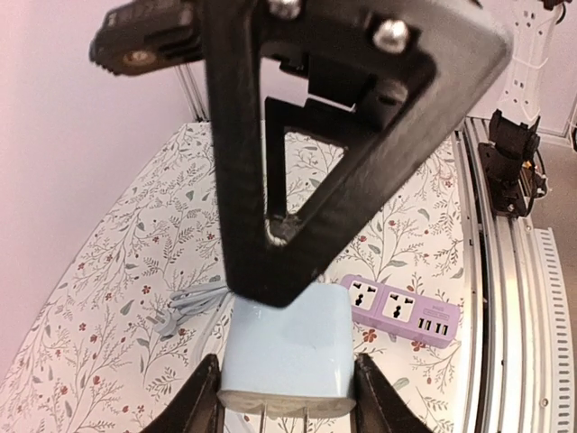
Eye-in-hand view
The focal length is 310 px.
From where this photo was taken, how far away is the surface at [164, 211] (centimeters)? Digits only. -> 58.4
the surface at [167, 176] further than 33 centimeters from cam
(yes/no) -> Yes
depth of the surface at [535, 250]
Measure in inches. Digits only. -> 14.5
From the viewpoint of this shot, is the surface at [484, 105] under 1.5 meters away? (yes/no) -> Yes
